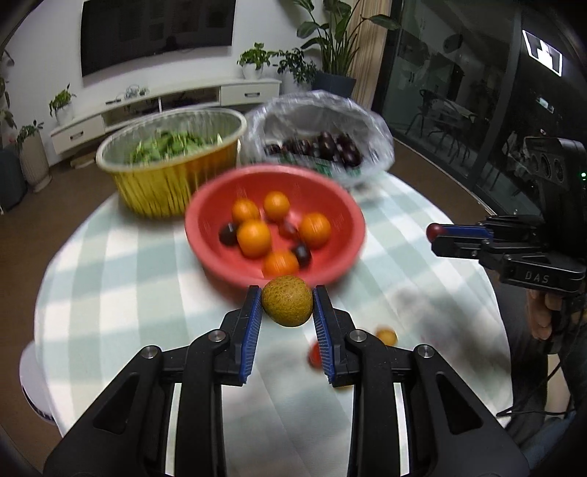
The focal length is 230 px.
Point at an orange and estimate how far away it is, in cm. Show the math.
Pixel: (314, 227)
Opposite edges: (303, 218), (326, 241)
Apparent size = √((326 - 303)² + (241 - 218)²) = 33 px
Actual size ≈ 4.0 cm
Distance from the camera = focal length × actual size / apparent size = 230 × 4.0 / 33 = 27.9 cm
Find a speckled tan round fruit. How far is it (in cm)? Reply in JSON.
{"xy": [286, 298], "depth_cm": 10.6}
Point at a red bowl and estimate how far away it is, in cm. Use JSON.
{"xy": [308, 191], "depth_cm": 30.4}
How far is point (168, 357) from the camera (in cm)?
6.7
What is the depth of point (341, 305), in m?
0.229
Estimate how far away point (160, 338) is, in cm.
17.8
